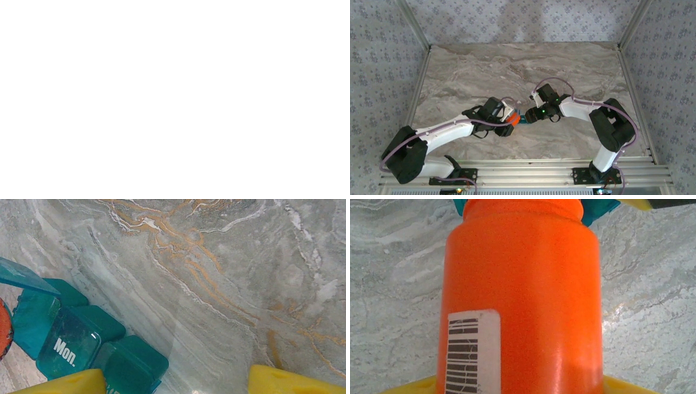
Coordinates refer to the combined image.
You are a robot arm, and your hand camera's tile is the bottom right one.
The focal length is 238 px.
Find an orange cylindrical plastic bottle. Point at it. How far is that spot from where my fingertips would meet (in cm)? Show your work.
Where the fingertips would meet: at (517, 388), depth ≈ 9.3 cm
Orange cylindrical plastic bottle: at (523, 304), depth ≈ 5.9 cm
Forward = object depth - fingertip depth = 5.9 - 9.3 = -3.4 cm
Right of the fingertips ≈ 0.1 cm
Down from the fingertips ≈ -3.4 cm
Straight-line distance = sqrt(forward^2 + right^2 + down^2) = sqrt((-3.4)^2 + 0.1^2 + (-3.4)^2) = 4.8 cm
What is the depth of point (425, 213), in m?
0.13
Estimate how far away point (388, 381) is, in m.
0.12
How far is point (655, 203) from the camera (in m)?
0.10
